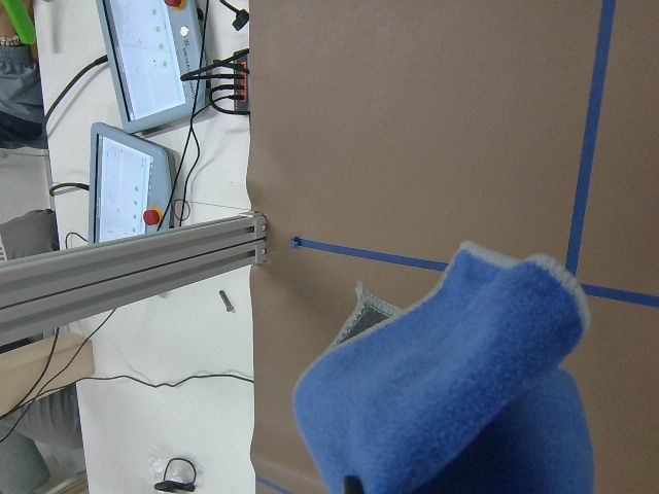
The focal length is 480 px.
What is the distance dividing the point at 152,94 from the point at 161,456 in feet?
2.58

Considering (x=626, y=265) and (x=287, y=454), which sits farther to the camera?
(x=287, y=454)

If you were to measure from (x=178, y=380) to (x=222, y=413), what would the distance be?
127 mm

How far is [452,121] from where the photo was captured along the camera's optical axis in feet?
1.61

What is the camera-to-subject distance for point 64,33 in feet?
3.18

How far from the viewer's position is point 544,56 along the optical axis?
17.12 inches

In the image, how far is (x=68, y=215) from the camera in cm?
108.8

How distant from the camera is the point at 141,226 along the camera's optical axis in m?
0.91

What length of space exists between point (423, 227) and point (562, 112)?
0.18m

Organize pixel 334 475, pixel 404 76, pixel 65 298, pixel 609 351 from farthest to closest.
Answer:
pixel 404 76, pixel 609 351, pixel 65 298, pixel 334 475

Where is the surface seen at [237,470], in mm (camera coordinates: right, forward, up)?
(-185, 943, -447)

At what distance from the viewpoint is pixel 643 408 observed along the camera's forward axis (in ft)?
1.46

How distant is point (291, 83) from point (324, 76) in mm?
48

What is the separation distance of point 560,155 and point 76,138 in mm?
961

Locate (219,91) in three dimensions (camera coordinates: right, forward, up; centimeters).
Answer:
(-17.7, 75.9, 24.7)

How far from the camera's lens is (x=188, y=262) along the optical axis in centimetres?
53.5

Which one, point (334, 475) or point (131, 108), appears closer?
point (334, 475)

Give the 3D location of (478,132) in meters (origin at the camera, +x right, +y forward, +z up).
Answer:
(0.148, 0.478, 0.114)

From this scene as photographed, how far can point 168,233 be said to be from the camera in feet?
1.70

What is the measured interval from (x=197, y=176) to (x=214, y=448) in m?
0.55

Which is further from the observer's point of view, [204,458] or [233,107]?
[204,458]

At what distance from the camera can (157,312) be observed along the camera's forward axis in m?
0.98

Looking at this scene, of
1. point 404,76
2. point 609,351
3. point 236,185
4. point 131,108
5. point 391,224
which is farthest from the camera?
point 131,108
